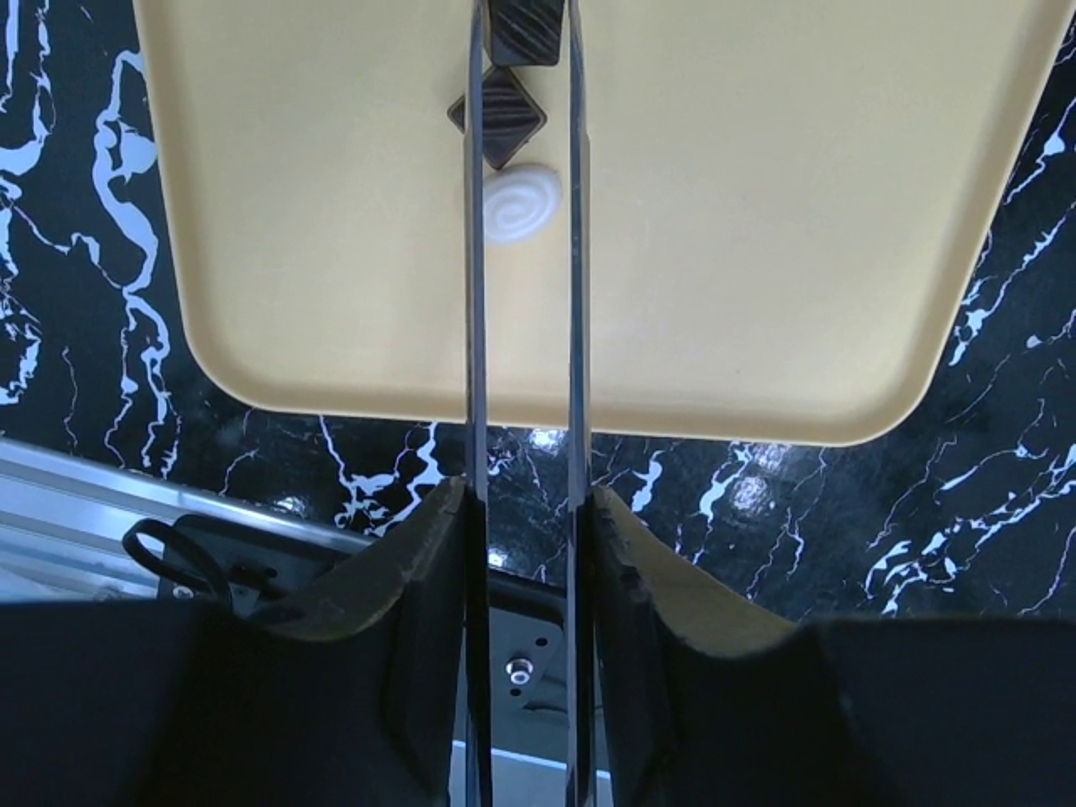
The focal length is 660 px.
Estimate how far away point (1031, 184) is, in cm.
25.5
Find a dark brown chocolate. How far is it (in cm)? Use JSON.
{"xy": [501, 118], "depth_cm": 22.4}
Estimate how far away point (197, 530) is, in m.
0.310
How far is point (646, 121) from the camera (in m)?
0.237
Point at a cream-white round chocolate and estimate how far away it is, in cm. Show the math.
Position in the image: (522, 202)
Edge pixels: (485, 205), (561, 203)
Apparent size = √((561 - 485)² + (205 - 203)²) = 76 px
Real size ≈ 2.8 cm
Depth = focal length × real size / apparent size = 660 × 2.8 / 76 = 24.3 cm
